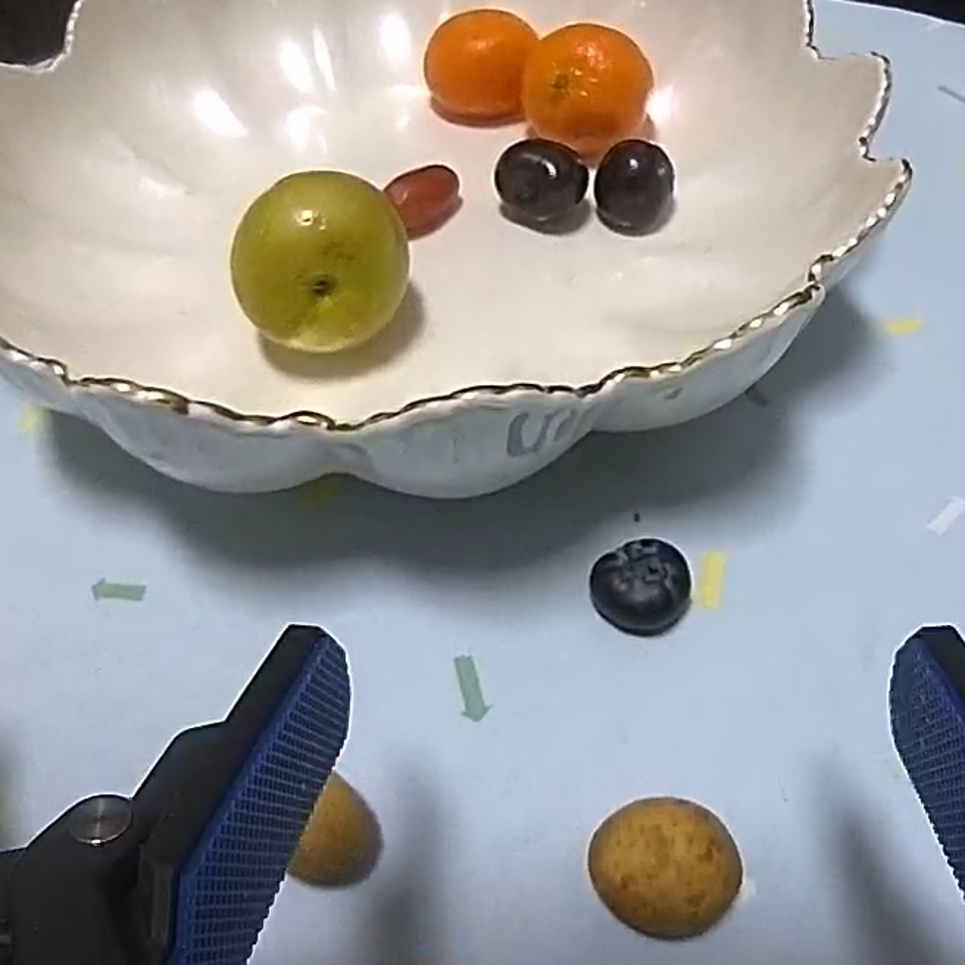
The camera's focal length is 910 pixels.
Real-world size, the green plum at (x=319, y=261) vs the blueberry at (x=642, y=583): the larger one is the green plum.
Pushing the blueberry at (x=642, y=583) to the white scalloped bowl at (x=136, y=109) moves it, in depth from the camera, farther
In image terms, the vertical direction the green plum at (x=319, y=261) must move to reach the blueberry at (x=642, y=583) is down.
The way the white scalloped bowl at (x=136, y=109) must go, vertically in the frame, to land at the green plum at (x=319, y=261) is down.
